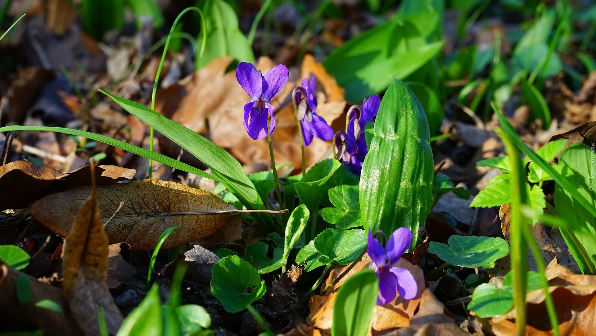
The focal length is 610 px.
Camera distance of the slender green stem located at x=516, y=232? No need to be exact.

12cm

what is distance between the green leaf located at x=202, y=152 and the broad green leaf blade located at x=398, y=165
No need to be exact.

5cm

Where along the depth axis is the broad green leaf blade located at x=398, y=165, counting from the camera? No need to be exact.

16cm

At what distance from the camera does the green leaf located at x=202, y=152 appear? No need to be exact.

17cm

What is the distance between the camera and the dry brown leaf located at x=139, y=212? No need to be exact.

17cm

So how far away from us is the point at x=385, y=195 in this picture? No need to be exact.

16cm

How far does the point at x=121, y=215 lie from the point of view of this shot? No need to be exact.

17cm

